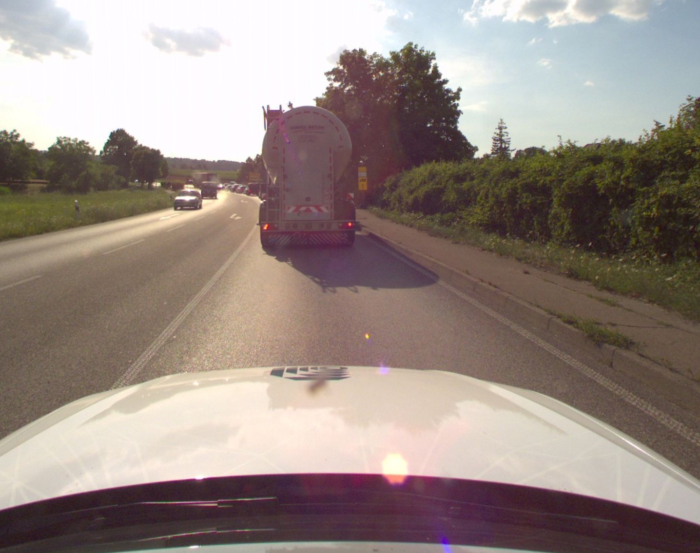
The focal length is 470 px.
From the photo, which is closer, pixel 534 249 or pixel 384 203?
pixel 534 249

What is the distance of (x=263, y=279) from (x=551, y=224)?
21.0ft

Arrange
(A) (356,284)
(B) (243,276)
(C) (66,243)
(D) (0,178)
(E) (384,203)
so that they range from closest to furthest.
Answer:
(A) (356,284)
(B) (243,276)
(C) (66,243)
(E) (384,203)
(D) (0,178)

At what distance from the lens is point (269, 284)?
25.3 ft

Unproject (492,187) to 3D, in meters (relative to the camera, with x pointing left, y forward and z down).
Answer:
(-4.05, 13.92, -2.57)

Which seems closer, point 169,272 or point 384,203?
point 169,272

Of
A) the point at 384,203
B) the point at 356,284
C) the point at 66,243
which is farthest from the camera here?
the point at 384,203

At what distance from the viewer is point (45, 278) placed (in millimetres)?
7925

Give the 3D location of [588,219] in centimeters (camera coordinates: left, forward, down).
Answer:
(-440, 928, -111)

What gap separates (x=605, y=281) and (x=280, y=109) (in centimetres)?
839

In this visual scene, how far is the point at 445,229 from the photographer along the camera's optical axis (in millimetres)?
13752

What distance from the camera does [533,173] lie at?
11.8 metres

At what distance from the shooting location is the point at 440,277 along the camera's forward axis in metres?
8.46

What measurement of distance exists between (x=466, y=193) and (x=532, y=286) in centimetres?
867

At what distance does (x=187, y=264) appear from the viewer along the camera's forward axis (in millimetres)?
9597

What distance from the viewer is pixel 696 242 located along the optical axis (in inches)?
284

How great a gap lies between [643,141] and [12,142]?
87.8 meters

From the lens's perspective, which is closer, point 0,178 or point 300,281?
point 300,281

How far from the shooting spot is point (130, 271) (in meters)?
8.66

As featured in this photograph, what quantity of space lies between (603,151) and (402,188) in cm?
1352

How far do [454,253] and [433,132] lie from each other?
23129 millimetres

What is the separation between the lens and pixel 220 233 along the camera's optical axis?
638 inches

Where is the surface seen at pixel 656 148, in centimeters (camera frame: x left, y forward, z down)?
(-484, 783, -205)
